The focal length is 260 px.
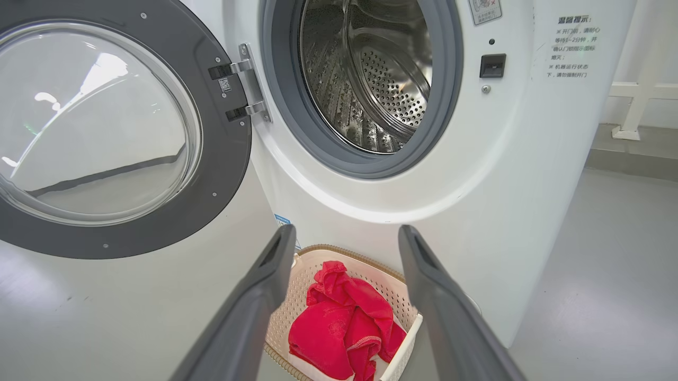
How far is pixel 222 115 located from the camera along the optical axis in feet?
1.642

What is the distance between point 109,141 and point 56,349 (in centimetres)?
68.2

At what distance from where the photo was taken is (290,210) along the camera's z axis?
2.256ft

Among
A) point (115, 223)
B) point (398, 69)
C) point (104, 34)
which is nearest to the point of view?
point (104, 34)

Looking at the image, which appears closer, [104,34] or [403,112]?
[104,34]

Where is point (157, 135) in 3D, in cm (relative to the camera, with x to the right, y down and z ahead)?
(-31.6, -13.1, 44.9)

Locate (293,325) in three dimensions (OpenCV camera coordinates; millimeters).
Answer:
(-90, 230, 517)

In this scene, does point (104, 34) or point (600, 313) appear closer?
point (104, 34)

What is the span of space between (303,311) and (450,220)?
338mm

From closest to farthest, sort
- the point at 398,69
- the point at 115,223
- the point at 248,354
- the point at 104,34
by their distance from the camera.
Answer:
the point at 248,354 < the point at 104,34 < the point at 115,223 < the point at 398,69

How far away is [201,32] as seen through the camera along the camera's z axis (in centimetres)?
43.8

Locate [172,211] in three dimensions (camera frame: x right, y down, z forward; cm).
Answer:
(-32.9, 0.2, 51.3)

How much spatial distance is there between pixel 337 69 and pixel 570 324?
0.829 meters

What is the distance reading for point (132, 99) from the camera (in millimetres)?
410

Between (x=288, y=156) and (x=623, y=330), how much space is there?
30.52 inches

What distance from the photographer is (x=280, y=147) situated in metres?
0.595

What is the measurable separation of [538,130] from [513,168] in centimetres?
4.7

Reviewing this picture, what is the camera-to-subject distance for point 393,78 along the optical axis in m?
0.707

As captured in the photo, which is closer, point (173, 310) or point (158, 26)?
point (158, 26)

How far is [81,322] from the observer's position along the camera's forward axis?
73.5 cm

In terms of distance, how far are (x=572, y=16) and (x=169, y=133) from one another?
556 mm

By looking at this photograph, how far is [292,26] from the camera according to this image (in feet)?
1.558

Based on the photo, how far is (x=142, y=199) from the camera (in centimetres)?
47.3
